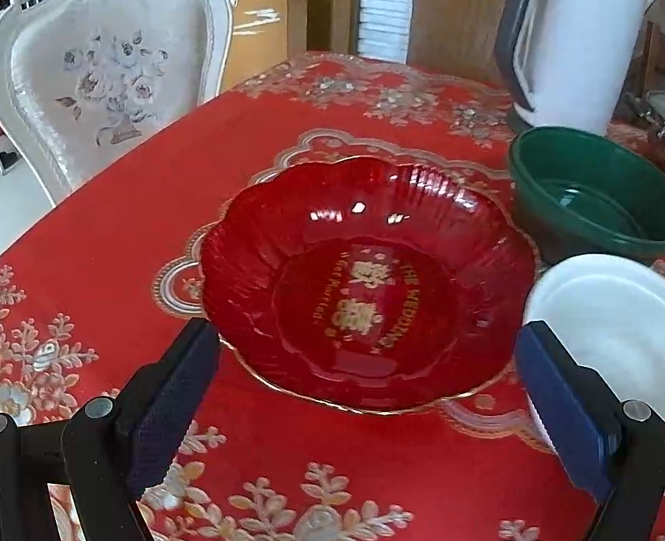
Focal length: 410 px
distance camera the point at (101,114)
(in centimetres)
62.7 cm
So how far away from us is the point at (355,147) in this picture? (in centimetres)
41.2 cm
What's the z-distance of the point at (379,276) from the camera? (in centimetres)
28.4 cm
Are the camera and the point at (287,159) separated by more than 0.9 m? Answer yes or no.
no
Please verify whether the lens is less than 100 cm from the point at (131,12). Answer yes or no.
yes
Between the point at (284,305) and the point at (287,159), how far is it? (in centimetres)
18.3 cm
